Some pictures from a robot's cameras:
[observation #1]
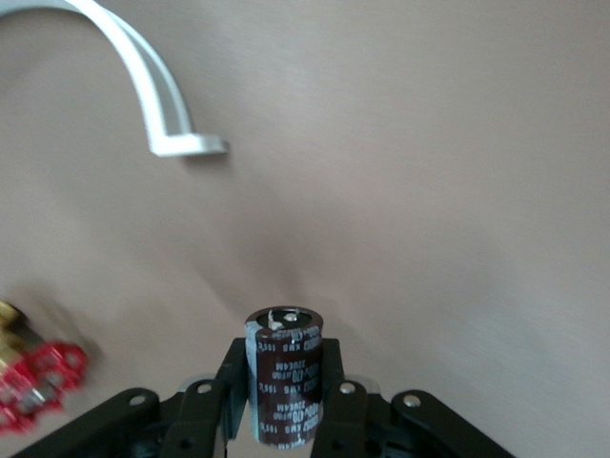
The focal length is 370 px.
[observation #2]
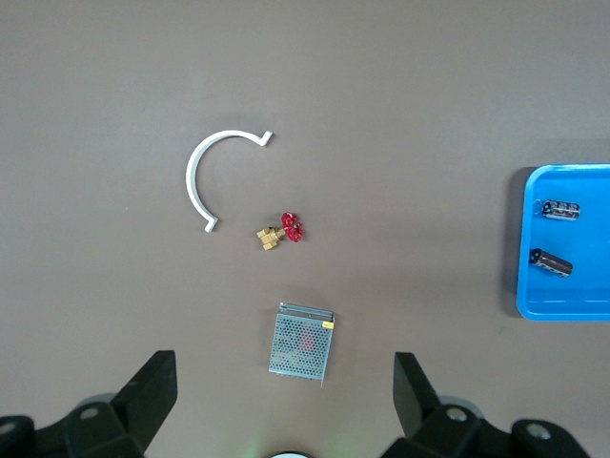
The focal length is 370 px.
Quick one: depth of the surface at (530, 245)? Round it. 25 in
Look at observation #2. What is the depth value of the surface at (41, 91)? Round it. 25 in
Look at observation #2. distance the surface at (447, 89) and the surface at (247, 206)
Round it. 15 in
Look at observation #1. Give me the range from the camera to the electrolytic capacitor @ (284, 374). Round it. 5 in
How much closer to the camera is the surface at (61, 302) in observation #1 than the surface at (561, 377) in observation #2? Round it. 18 in
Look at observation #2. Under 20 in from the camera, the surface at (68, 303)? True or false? false
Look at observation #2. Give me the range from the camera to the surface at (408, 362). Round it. 6 in
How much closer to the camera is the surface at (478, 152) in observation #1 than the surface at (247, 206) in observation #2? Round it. 19 in
